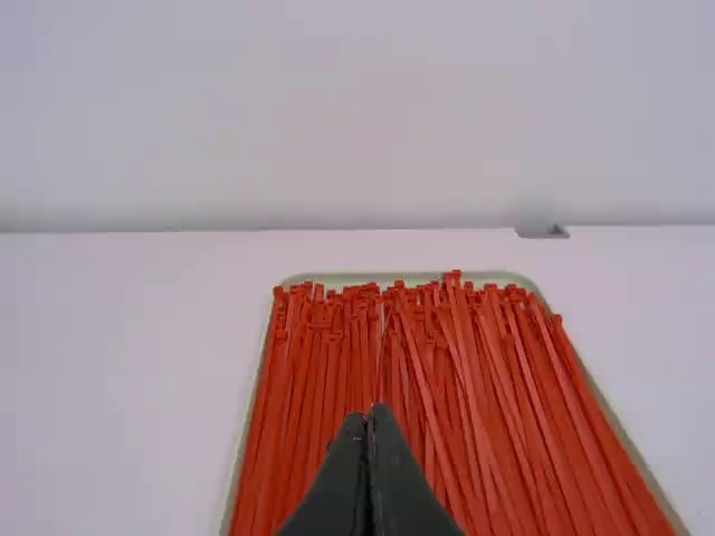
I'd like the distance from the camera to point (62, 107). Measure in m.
0.492 meters
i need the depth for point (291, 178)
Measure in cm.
54.8 centimeters
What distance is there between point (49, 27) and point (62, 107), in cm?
8.1 centimeters
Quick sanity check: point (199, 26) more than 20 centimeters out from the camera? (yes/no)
yes
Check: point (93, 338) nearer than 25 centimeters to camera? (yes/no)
no
